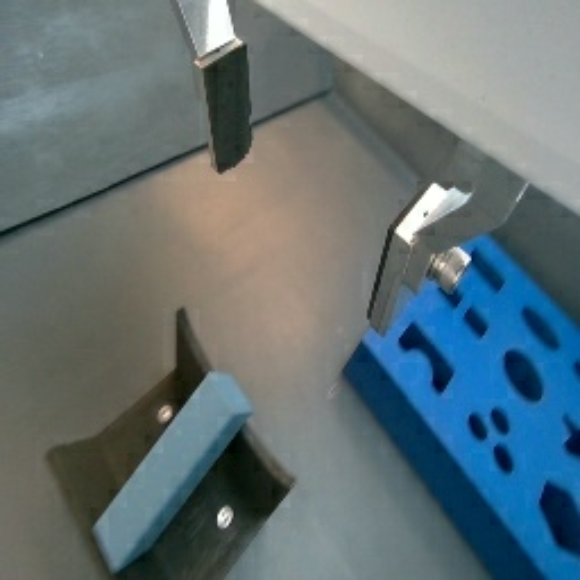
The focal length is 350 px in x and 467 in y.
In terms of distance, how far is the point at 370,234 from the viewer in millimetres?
456

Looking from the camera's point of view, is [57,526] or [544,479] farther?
[544,479]

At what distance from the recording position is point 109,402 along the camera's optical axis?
28.4 centimetres

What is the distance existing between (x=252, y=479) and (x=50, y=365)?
0.179m

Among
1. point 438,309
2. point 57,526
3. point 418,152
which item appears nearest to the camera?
point 57,526

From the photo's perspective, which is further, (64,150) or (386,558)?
(64,150)

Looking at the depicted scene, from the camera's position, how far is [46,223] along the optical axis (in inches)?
13.50

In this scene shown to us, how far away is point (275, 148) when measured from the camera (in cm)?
48.5

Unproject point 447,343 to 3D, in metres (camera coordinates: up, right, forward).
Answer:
(-0.038, 0.157, 0.337)

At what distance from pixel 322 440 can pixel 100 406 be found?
187 millimetres

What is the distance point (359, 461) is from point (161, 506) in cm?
17.9

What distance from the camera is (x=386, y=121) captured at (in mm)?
549

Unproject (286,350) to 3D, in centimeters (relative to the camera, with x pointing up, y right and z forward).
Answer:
(-4.4, 0.3, 34.8)

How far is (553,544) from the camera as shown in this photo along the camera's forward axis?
272mm

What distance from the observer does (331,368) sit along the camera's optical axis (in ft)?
1.155

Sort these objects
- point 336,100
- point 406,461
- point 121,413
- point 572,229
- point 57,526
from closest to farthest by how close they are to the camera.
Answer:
point 57,526 → point 121,413 → point 406,461 → point 572,229 → point 336,100

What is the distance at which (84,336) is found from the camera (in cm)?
30.3

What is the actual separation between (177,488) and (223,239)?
22.5 centimetres

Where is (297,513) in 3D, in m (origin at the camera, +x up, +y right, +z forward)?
(-0.135, 0.012, 0.283)

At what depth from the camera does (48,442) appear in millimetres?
261

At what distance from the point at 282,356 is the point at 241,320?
0.048 meters

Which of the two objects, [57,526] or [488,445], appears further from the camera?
[488,445]

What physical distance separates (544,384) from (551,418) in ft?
0.090
